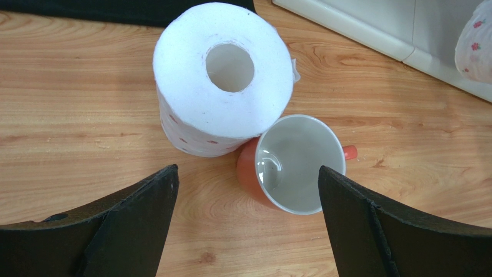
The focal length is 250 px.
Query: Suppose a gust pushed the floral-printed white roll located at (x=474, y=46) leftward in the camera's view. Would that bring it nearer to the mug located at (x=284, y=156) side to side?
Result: yes
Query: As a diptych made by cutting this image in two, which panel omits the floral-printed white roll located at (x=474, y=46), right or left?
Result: left
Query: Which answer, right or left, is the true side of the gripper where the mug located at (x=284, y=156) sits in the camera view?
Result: right
